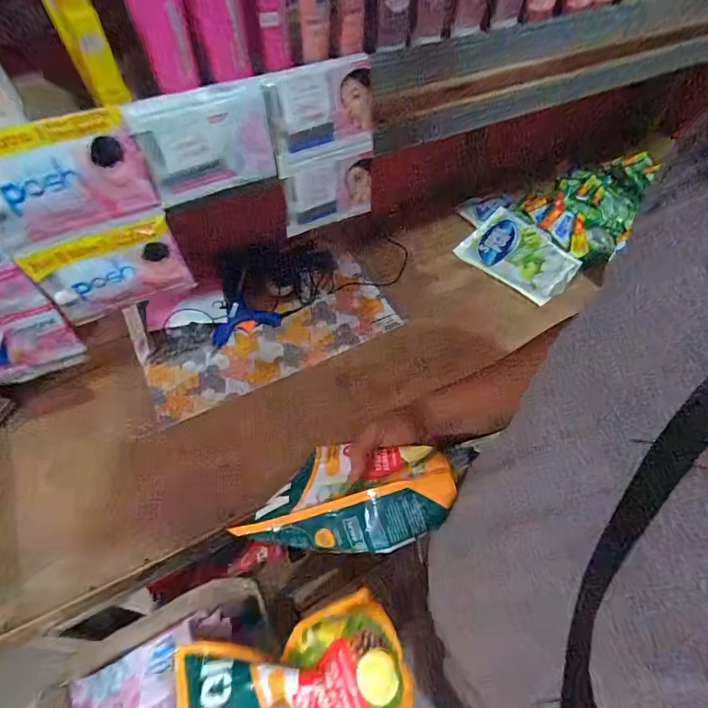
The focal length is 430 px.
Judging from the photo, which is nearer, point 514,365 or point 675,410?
point 675,410

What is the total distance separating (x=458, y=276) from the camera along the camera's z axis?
915mm

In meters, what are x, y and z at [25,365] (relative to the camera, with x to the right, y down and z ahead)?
(-0.358, 0.013, 0.464)

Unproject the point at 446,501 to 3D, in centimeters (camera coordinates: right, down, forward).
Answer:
(8.7, 13.9, 40.0)

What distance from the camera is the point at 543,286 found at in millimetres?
859

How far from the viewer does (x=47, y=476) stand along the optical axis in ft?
2.15

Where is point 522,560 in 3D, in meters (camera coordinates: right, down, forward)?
(0.118, 0.144, 0.297)

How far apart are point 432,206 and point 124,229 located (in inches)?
31.79

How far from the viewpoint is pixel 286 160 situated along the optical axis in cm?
42.6

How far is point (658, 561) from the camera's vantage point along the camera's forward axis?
18.7 cm

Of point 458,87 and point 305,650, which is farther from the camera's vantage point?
point 458,87

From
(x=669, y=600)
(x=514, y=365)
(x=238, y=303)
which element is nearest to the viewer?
(x=669, y=600)

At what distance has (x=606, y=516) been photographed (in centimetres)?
23.3

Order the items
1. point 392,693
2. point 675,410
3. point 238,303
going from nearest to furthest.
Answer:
point 675,410, point 392,693, point 238,303

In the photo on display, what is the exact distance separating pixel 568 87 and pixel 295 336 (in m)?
0.58

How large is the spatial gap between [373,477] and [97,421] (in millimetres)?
519

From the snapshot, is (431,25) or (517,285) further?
(517,285)

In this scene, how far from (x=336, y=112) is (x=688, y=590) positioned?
17.28 inches

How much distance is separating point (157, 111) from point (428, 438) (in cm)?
40.7

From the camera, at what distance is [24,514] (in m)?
0.64

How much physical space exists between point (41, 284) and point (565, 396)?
18.11 inches

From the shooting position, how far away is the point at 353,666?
0.39 m

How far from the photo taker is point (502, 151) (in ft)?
3.32
